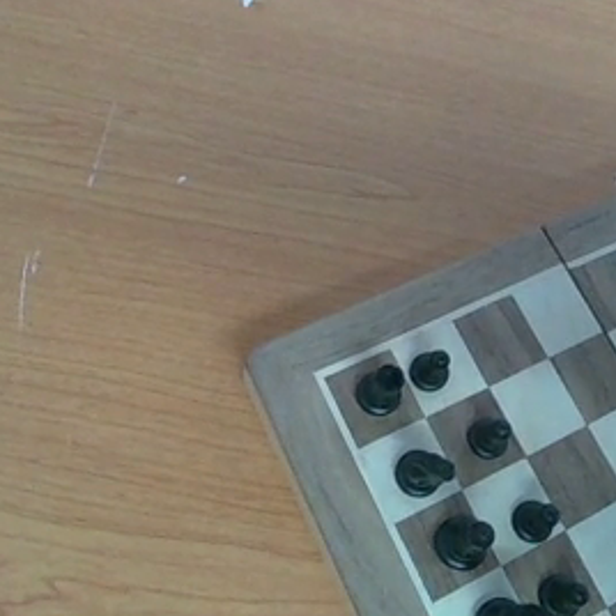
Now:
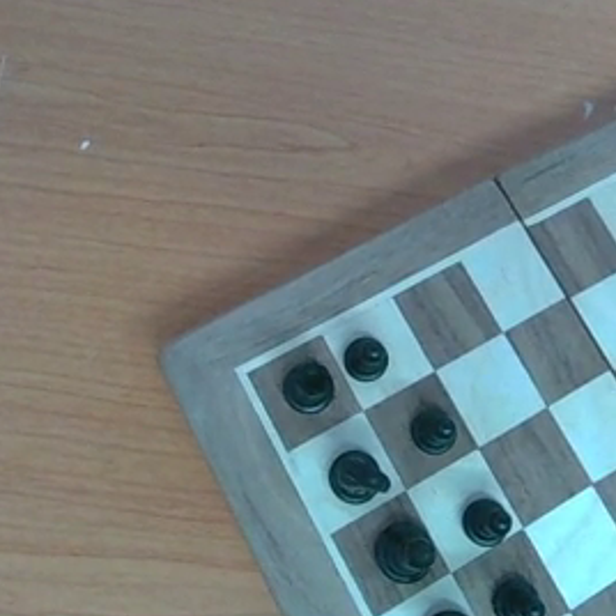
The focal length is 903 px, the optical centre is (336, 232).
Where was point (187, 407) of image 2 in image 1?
[270, 404]
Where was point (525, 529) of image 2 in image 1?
[567, 531]
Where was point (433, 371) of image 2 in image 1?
[487, 387]
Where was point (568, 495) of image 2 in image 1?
[605, 503]
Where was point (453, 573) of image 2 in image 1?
[503, 566]
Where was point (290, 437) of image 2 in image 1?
[361, 436]
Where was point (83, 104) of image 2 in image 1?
[182, 144]
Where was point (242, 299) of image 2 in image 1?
[315, 320]
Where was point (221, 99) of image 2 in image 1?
[301, 149]
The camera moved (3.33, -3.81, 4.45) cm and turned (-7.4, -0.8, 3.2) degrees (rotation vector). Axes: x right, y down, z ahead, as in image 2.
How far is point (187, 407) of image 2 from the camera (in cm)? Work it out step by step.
In image 1: (270, 404)
Lens distortion: small
With the camera's turn undone = (270, 404) rotated by (7.4, 0.8, -3.2) degrees = (290, 288)
Shift in y = 288 - 407 = -119 px
Pixels from centre = 288 - 232 = 56 px
Depth = (focal length · move down - pixels from centre · move ahead) / shift = (903 · (-3.81) - 56 · 4.45) / (-119) = (-3440.43 - 249.2) / (-119) = -3689.63 / (-119) = 31.0 cm
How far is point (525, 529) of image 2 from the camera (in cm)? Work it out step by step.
In image 1: (567, 531)
Lens distortion: small
With the camera's turn undone = (567, 531) rotated by (7.4, 0.8, -3.2) degrees = (585, 394)
Shift in y = 394 - 529 = -135 px
Pixels from centre = 394 - 232 = 162 px
Depth = (focal length · move down - pixels from centre · move ahead) / shift = (903 · (-3.81) - 162 · 4.45) / (-135) = (-3440.43 - 720.9) / (-135) = -4161.33 / (-135) = 30.8 cm
